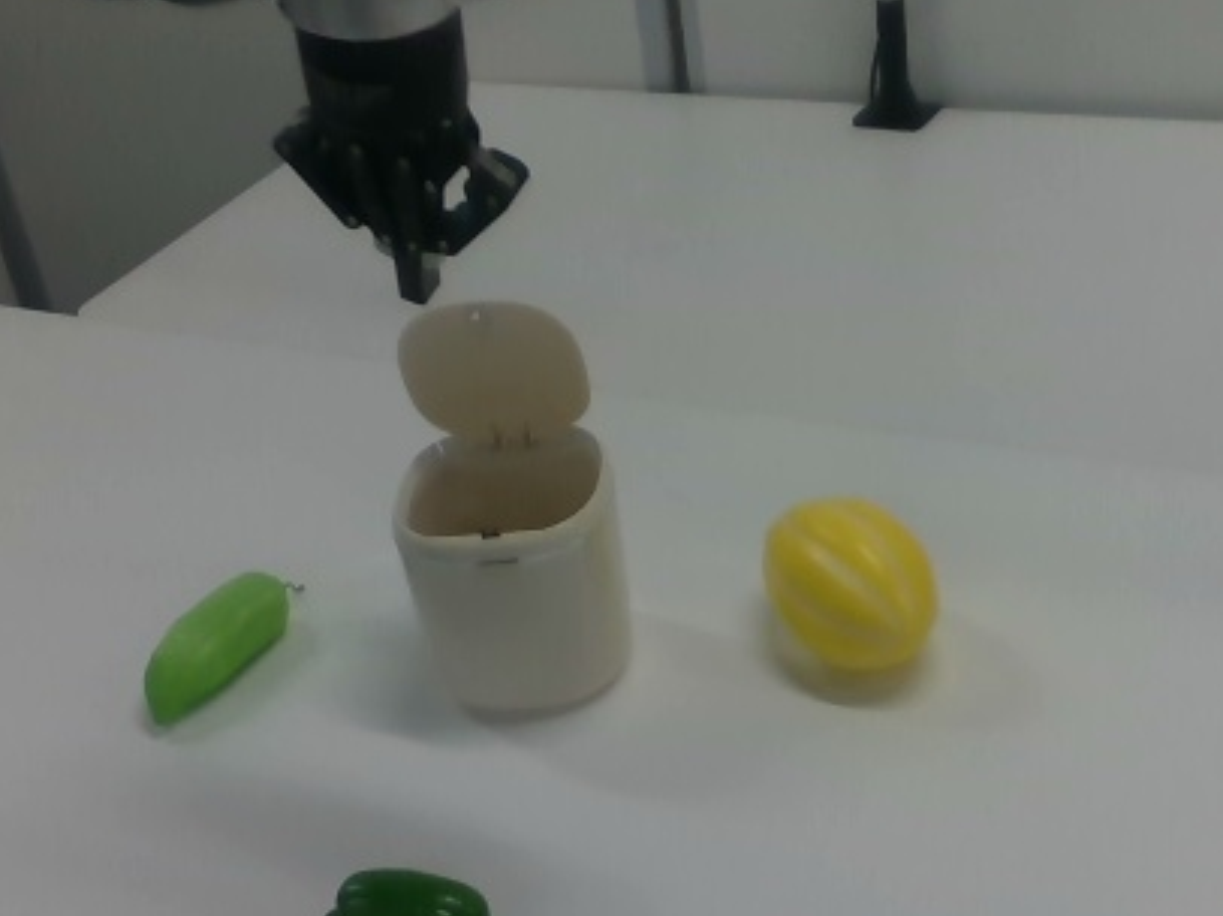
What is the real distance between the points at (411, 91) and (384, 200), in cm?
8.7
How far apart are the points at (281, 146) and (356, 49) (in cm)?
10.9
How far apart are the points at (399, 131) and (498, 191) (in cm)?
5.7
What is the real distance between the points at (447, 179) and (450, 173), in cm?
0.5
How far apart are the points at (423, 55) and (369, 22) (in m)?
0.04
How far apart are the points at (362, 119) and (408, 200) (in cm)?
6.4
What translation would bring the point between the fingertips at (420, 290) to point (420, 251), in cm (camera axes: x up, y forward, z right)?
1.5, -4.1, 0.5
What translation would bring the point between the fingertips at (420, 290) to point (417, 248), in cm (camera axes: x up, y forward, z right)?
1.6, -4.2, 0.4
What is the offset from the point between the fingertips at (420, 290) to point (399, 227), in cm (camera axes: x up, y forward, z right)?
2.7, -3.7, -0.6
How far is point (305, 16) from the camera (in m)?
0.78
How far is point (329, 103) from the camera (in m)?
0.82
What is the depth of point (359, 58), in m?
0.79
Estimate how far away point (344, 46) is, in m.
0.80
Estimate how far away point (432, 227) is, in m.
0.90
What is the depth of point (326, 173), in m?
0.89
